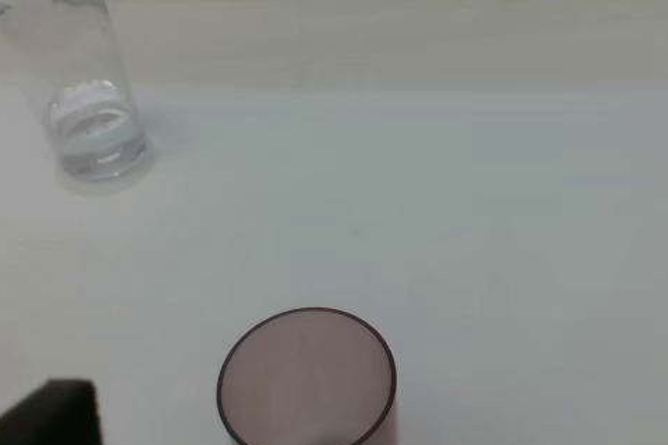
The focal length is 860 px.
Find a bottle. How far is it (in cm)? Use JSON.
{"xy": [63, 51], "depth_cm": 49.9}
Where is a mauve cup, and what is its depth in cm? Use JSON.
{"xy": [308, 421], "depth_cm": 40.0}
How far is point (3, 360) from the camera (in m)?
0.457
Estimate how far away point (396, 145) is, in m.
0.575
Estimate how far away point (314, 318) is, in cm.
35.7
